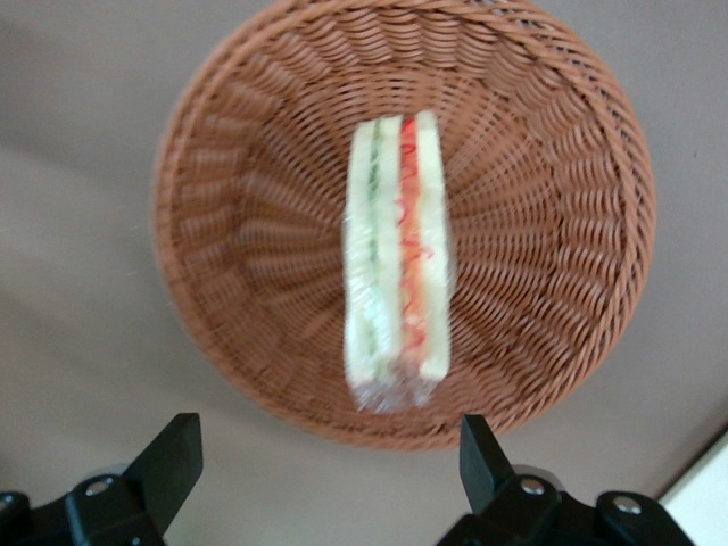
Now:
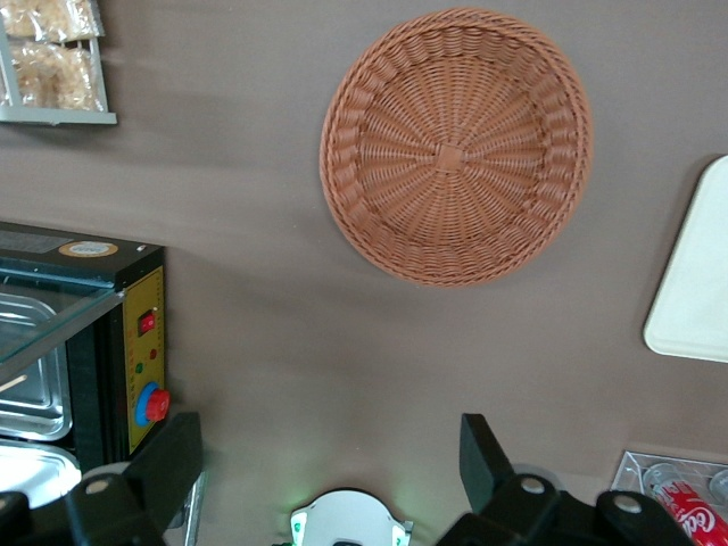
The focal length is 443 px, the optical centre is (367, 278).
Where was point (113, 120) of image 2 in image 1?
out of view
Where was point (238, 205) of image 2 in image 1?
[39, 216]
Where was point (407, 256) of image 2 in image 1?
[287, 378]
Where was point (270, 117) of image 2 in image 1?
[102, 87]
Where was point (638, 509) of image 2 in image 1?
on the gripper
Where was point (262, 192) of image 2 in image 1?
[80, 207]
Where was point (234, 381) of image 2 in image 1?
[22, 454]
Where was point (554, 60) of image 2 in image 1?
[619, 135]
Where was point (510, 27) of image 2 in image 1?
[553, 46]
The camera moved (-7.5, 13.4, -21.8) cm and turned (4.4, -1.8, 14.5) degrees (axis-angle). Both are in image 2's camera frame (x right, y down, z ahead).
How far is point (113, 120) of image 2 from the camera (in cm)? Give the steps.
Match in image 1: out of view, so can't triangulate
Estimated depth: about 50.9 cm
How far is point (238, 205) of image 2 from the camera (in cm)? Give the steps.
Match in image 1: (39, 216)
Lens distortion: small
With the camera's turn undone = (39, 216) rotated by (-4.4, 1.8, -14.5) degrees = (59, 331)
Shift in x = 59 - 238 = -179 px
Pixels from centre = 59 - 367 = -308 px
Depth = (focal length * move right - pixels from centre * move ahead) / shift = (443 * (-7.5) - (-308) * (-21.8)) / (-179) = (-3322.5 - 6714.4) / (-179) = -10036.9 / (-179) = 56.1 cm
